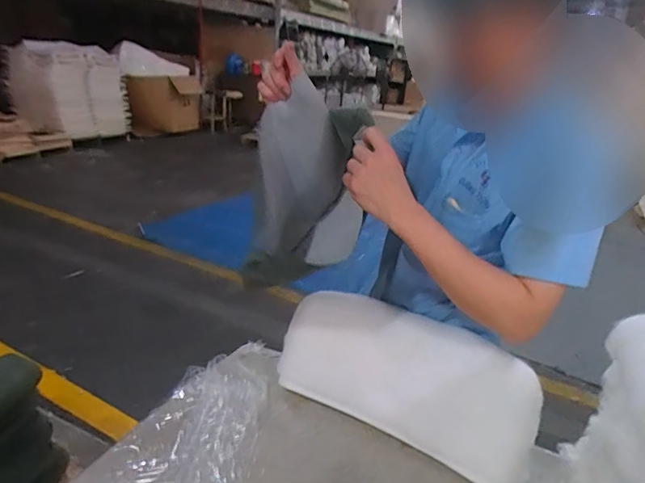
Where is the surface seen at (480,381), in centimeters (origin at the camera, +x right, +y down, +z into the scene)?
(26.8, 23.8, 77.7)

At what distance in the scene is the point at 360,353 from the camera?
86.2cm

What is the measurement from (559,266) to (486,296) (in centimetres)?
11.6

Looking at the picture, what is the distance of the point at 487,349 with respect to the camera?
2.546ft

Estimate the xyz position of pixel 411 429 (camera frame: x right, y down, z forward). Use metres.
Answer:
(0.160, 0.337, 0.822)

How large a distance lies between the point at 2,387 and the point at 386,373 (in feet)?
3.727

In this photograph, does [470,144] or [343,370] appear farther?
[343,370]

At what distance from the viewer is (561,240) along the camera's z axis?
689mm

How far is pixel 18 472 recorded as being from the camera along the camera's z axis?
123.8 cm

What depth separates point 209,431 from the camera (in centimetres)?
81.1

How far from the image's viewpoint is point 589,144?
27.25 inches

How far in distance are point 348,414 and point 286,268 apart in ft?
1.030

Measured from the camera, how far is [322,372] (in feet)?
2.916

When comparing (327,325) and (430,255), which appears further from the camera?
(327,325)

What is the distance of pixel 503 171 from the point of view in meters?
0.741

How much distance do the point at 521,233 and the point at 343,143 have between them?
1.091 ft

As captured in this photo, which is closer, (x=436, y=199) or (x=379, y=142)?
(x=379, y=142)

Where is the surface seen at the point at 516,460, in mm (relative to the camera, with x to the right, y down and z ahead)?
(314, 355, 741)

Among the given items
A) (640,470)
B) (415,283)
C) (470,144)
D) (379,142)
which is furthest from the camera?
(415,283)

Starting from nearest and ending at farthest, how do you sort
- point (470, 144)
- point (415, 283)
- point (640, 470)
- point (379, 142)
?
point (640, 470)
point (379, 142)
point (470, 144)
point (415, 283)

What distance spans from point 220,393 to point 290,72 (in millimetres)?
619

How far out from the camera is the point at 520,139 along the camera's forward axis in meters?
0.745

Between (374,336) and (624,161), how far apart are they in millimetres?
487
